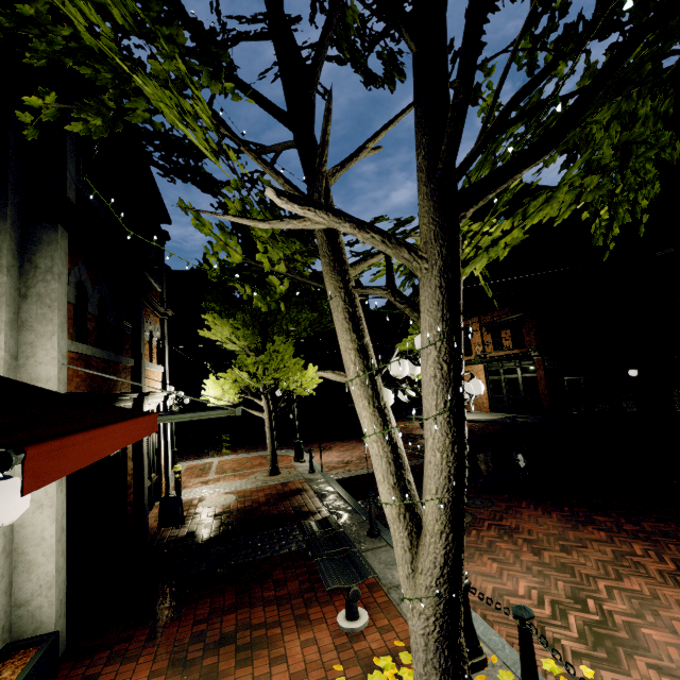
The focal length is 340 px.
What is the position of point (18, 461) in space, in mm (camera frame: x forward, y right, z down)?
(1780, -1683, 637)

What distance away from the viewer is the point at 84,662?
432cm

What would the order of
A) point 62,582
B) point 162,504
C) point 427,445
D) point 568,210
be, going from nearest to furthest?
1. point 568,210
2. point 427,445
3. point 62,582
4. point 162,504

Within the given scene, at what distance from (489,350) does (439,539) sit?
23.6 metres

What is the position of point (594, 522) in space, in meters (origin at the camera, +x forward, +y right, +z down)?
(7.02, 5.25, 3.76)

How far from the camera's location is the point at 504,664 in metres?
3.70

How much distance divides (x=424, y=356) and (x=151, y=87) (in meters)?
2.49

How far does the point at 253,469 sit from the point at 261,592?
889 centimetres

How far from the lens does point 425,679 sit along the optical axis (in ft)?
8.93

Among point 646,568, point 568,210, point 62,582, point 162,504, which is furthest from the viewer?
point 162,504

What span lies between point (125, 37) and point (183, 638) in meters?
7.83

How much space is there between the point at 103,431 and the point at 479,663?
4462 mm

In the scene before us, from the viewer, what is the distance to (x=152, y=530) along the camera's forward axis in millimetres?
8430

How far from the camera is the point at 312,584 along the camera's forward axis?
5531 millimetres

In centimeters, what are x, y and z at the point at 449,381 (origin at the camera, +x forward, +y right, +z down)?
(265, 86, 33)

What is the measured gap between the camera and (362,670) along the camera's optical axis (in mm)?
3826

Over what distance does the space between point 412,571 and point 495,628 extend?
2.75m

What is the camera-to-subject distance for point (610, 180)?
359 cm

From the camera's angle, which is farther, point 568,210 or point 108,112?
point 108,112

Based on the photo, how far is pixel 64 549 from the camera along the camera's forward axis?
4.72m

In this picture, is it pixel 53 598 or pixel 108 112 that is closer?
pixel 108 112

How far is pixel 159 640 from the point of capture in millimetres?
4598

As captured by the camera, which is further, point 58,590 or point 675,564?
point 675,564
